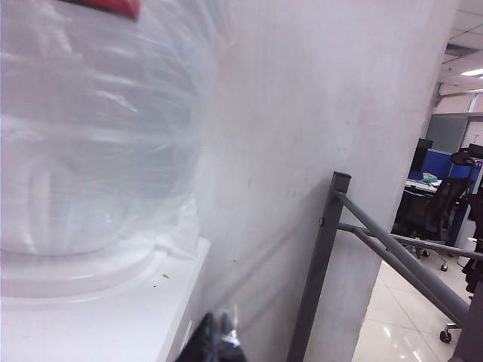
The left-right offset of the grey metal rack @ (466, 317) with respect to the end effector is 112 mm to the right.
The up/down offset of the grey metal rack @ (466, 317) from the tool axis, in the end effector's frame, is 58 mm down.
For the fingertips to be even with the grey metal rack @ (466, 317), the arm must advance 44 mm.
